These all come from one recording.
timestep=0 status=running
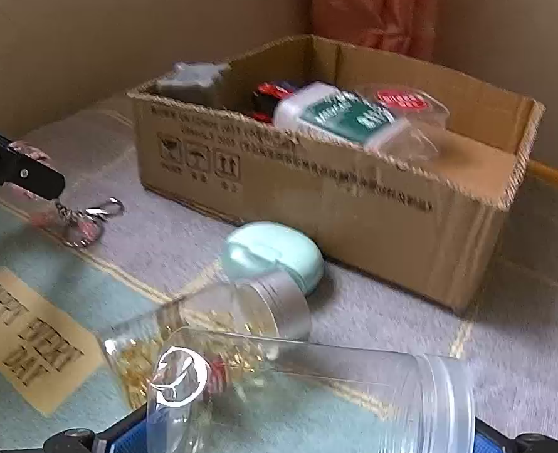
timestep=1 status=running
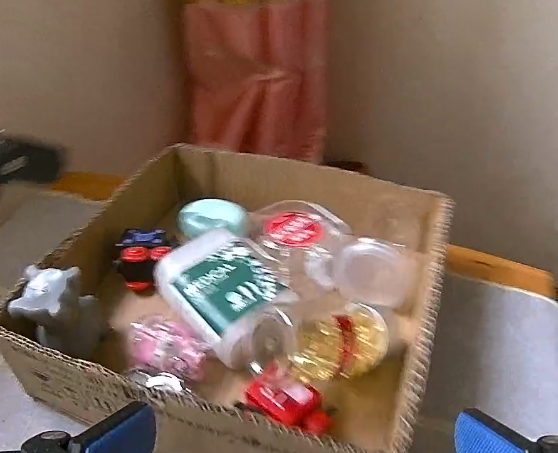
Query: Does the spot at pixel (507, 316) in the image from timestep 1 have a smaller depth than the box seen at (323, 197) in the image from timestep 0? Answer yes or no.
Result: no
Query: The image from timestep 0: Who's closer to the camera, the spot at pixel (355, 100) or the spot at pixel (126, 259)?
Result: the spot at pixel (126, 259)
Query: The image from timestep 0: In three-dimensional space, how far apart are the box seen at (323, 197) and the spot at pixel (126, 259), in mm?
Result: about 129 millimeters
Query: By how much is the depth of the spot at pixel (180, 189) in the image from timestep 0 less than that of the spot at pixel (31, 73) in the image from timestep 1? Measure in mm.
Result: 182 millimeters
